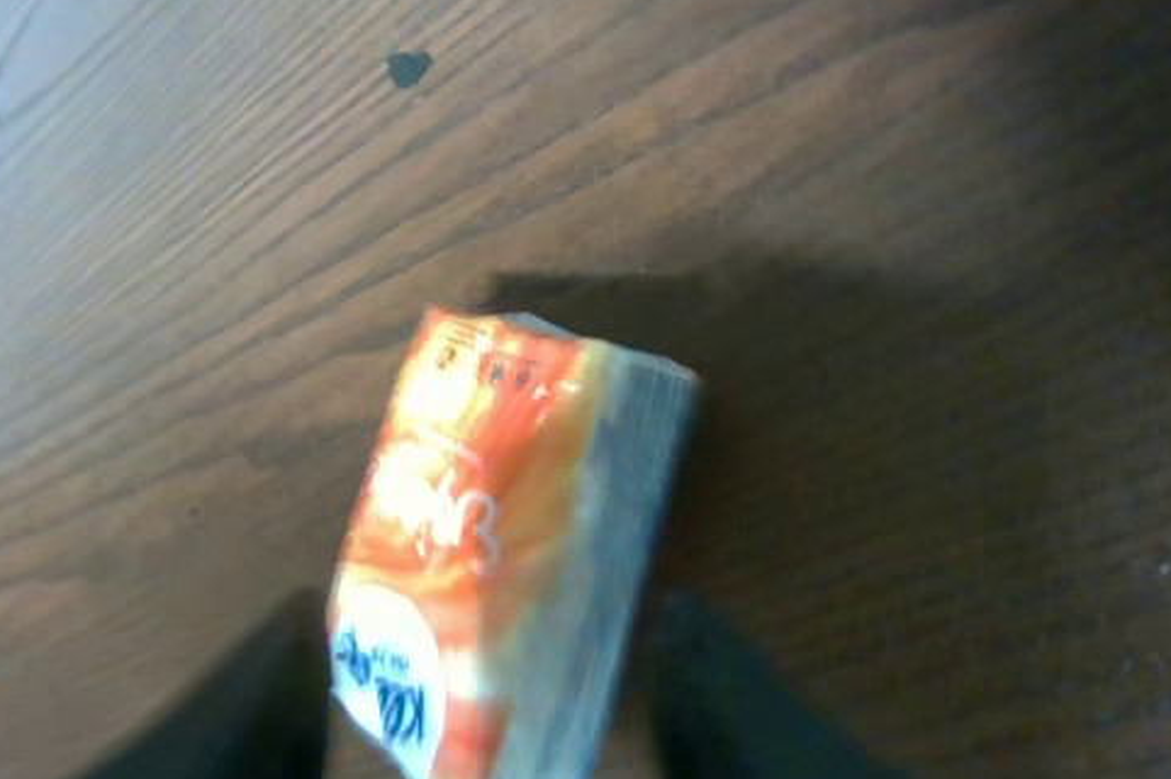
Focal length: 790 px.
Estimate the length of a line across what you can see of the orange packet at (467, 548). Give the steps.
Physical span: about 4.1 cm
Opposite edges: (354, 518), (636, 594)
Apparent span = sqrt((636 - 354)^2 + (594 - 518)^2) = 292 px
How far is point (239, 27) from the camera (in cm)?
25.8
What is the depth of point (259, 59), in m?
0.25
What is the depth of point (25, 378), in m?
0.29
